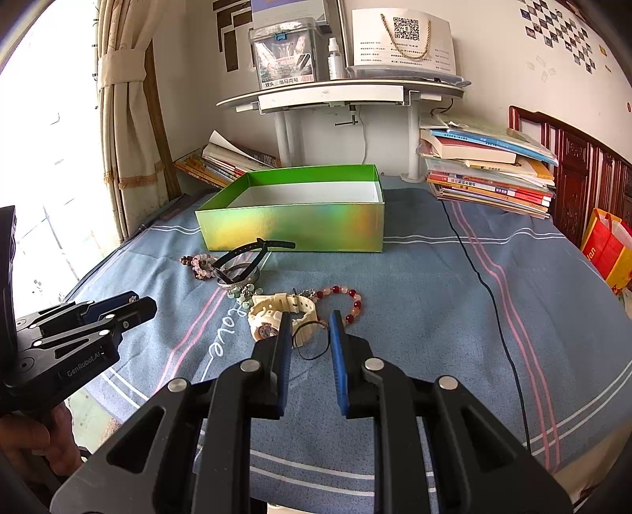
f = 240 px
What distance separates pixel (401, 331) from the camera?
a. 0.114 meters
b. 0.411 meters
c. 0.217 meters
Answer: c.
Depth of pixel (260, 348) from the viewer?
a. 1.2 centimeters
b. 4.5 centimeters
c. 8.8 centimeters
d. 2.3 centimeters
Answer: c.
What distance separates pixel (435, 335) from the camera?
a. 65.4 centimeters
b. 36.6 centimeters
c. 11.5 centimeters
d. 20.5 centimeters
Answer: d.
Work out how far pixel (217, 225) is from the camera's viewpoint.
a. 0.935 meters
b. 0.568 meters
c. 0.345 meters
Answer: c.
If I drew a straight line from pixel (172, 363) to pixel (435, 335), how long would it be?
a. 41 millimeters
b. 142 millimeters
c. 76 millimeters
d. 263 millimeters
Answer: d.
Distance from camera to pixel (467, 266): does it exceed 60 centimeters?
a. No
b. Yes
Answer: a.
